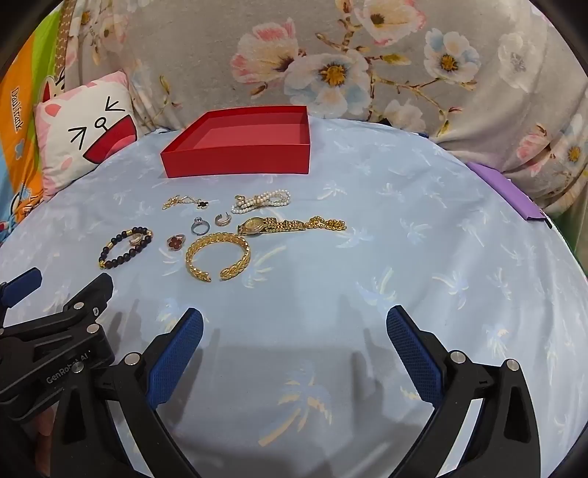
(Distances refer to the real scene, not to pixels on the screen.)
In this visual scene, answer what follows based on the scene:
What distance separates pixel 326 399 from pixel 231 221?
197 mm

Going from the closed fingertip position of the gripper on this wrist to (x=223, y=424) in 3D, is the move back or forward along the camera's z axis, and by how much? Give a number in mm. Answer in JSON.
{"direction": "back", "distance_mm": 32}

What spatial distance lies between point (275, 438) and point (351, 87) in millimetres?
654

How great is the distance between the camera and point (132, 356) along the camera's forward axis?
63mm

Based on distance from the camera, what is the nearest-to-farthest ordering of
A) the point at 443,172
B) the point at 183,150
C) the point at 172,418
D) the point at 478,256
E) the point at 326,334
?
the point at 172,418 → the point at 326,334 → the point at 478,256 → the point at 183,150 → the point at 443,172

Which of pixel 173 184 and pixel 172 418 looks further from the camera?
pixel 173 184

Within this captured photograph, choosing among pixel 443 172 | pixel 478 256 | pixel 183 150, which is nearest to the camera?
pixel 478 256

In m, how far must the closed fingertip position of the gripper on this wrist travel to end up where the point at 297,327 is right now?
0.029

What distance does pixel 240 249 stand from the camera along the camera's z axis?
20.9 cm

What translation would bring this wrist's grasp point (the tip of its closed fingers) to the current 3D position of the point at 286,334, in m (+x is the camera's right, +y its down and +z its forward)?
(-0.007, 0.023, 0.018)

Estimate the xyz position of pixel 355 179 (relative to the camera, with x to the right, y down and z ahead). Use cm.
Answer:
(9.0, -10.2, 32.6)

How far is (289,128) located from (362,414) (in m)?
0.518

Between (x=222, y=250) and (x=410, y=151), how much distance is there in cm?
43.1

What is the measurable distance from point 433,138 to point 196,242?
0.633 metres

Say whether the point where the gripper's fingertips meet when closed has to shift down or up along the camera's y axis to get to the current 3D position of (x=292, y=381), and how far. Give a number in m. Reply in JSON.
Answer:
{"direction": "down", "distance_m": 0.046}

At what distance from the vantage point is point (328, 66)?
0.424 m

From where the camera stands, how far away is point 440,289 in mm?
172

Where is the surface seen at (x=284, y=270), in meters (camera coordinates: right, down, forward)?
(-0.009, 0.019, 0.191)

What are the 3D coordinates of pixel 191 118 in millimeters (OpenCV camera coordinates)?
(-315, -391, 558)

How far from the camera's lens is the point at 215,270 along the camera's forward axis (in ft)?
0.617

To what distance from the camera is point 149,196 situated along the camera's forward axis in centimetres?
28.7

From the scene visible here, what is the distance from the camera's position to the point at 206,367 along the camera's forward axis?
124 mm

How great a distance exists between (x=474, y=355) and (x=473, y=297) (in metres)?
0.063

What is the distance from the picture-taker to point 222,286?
0.573ft

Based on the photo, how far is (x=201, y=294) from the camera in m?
0.168

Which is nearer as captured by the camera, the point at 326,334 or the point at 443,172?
the point at 326,334

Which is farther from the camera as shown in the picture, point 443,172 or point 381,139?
point 381,139
